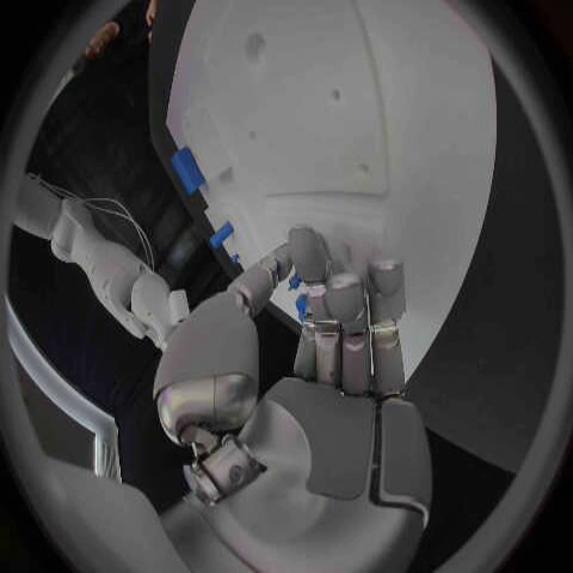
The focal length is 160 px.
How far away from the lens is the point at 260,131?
9.6 cm

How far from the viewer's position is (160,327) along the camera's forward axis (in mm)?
230

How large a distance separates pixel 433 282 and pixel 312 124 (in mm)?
105

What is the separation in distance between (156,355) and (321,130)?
1.682 metres

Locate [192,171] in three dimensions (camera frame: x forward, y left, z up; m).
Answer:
(0.202, 0.150, 0.145)

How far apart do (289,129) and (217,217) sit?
220mm

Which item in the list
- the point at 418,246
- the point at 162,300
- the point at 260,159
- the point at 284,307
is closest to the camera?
the point at 418,246

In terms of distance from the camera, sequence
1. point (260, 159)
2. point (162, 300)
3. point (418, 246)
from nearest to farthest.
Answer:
1. point (418, 246)
2. point (260, 159)
3. point (162, 300)

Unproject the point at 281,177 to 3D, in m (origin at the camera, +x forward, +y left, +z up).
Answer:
(0.112, 0.006, 0.067)

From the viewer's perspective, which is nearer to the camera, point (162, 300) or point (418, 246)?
point (418, 246)

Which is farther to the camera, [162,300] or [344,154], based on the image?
[162,300]

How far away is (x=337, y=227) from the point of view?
0.104 m

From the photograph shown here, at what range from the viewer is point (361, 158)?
0.218 ft

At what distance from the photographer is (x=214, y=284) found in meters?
1.402

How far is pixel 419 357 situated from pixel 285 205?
175mm

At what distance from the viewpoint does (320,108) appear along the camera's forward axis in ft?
0.205

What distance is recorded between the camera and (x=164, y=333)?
0.232 meters

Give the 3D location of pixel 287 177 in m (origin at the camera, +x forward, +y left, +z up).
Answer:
(0.108, 0.002, 0.065)

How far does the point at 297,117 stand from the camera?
0.073 metres

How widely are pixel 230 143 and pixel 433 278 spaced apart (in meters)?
0.188

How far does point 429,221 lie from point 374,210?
33mm

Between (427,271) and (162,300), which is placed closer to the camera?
(427,271)

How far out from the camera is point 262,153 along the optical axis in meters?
0.109
